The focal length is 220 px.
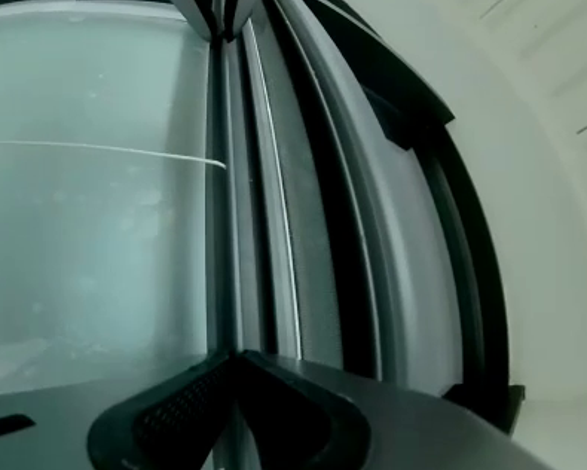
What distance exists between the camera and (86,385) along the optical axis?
0.293 ft

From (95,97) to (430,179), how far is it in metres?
0.839

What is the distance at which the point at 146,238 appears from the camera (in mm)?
135

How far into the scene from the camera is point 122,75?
0.157 metres

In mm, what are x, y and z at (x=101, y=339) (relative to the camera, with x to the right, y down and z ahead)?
(-120, 70, 102)

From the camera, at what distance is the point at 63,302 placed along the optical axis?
3.74 inches

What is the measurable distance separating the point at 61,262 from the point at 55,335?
0.052 meters

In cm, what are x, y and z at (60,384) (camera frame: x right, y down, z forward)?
(-14.9, 10.4, 8.0)

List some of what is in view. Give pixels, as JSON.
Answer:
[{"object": "bar", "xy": [226, 188]}, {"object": "pale wall", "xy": [586, 84]}]

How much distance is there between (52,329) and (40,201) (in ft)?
0.323

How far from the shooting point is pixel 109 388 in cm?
9.6

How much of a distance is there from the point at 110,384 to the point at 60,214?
0.130 metres

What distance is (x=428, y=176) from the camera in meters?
0.706

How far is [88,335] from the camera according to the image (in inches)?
3.86

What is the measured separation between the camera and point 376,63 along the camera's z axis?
494 mm
